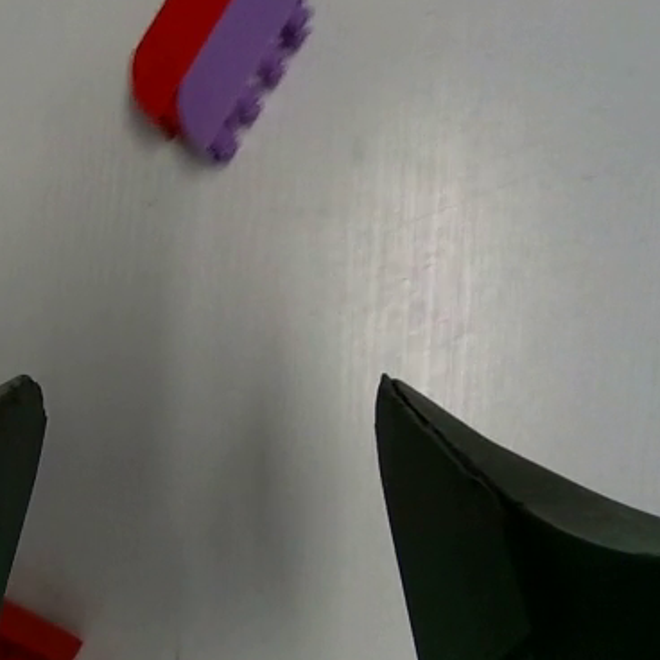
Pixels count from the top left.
Tell the distance of the fingers tips to the red lego seen at x=31, y=651. Give it in meters. Tell me briefly.
=> Around 0.158 m, I'd say.
How far ahead of the fingertips is the purple lego seen at x=262, y=27, measured along the gripper's pointing direction in meters? Tell me briefly.
=> 0.138 m ahead.
What lateral offset separates the purple lego seen at x=262, y=27 from the gripper's fingertips in meters? Tell me briefly.
=> Around 0.014 m right.
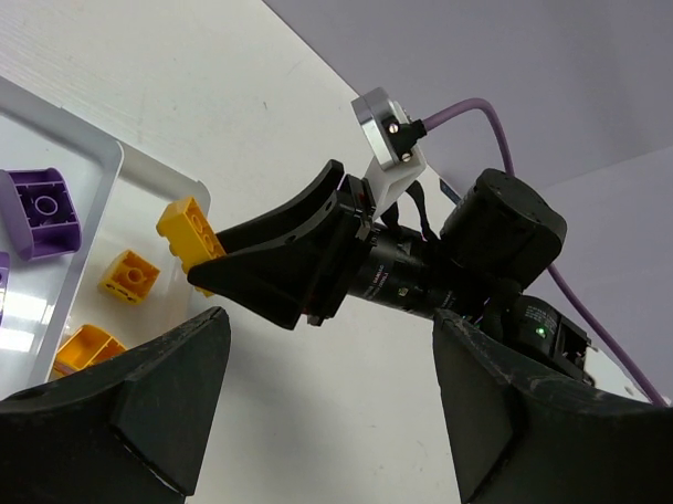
Tell the distance of the fingers tips to the purple lego seen at x=38, y=210. Give it in meters. Tell me briefly.
=> Around 0.250 m, I'd say.
How far ahead of the fingertips is the tray seen at x=42, y=137, measured along the gripper's pointing direction in meters? Tell me briefly.
=> 0.212 m ahead.
What lateral offset separates the tray seen at x=42, y=137 from the gripper's fingertips in meters? Tell me briefly.
=> Around 0.235 m left.
